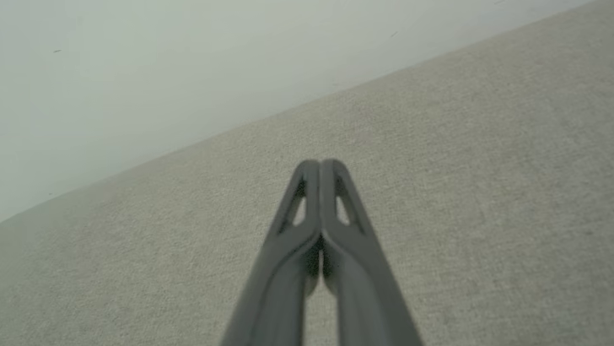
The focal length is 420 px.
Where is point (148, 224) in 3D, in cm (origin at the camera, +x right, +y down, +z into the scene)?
(-14.9, 4.8, 39.3)

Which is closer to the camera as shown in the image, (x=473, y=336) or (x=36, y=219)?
(x=473, y=336)

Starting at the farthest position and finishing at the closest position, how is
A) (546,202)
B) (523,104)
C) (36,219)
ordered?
(36,219), (523,104), (546,202)

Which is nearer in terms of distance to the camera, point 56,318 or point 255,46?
point 56,318

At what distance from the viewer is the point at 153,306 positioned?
298 millimetres

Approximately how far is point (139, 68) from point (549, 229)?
2.014 ft

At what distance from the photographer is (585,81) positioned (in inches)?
10.88

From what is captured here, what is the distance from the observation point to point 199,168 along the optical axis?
44.2 centimetres

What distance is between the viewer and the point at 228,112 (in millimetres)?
672

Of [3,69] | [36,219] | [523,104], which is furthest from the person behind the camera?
[3,69]

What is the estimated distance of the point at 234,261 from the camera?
296mm

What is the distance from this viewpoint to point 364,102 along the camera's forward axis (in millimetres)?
399

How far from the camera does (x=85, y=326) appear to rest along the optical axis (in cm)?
31.7

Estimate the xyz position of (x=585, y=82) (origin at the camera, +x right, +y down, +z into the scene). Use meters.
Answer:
(0.195, -0.063, 0.276)

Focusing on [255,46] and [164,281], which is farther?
[255,46]

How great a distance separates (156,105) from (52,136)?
0.752 ft

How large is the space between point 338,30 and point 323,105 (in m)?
0.18

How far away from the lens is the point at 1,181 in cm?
84.1

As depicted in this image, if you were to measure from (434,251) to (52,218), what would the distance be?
51.0 centimetres

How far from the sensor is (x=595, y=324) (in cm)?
16.9

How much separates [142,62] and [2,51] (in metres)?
0.24

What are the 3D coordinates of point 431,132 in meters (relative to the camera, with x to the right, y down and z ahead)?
(0.094, -0.031, 0.307)

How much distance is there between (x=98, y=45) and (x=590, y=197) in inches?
26.11
